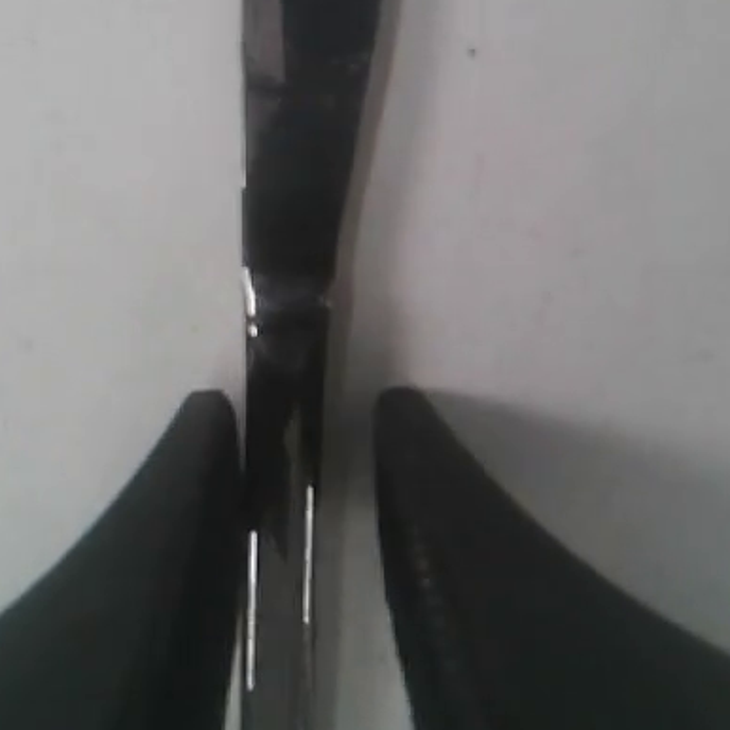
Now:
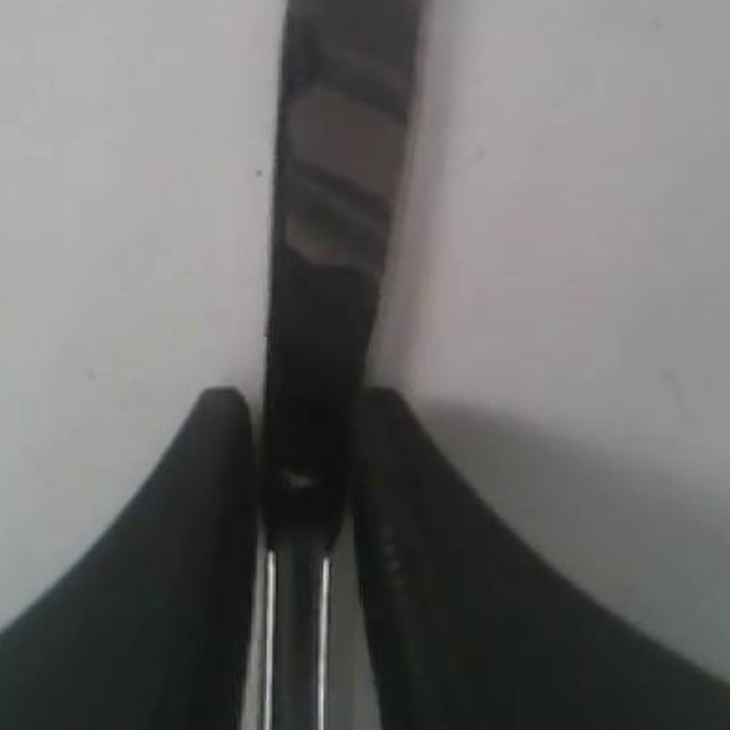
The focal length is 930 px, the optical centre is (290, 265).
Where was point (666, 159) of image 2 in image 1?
out of view
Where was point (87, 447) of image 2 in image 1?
[234, 187]
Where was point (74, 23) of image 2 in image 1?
out of view
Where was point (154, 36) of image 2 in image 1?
out of view
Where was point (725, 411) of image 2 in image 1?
out of view
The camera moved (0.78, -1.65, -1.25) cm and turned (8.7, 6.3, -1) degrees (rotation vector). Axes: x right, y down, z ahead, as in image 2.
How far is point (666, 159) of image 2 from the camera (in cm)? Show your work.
Match in image 1: out of view, so can't triangulate
Depth by eye: about 11.8 cm
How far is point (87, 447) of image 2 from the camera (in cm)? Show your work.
Match in image 1: (234, 187)
Lens distortion: small
With the camera's turn undone = (234, 187) rotated by (-8.7, -6.3, 1) degrees = (130, 327)
Shift in y = 327 - 447 = -120 px
Pixels from centre = 327 - 265 = 62 px
Depth = (focal length * move down - pixels from centre * move ahead) / shift = (930 * (-1.65) - 62 * (-1.25)) / (-120) = (-1534.5 - (-77.5)) / (-120) = -1457 / (-120) = 12.1 cm
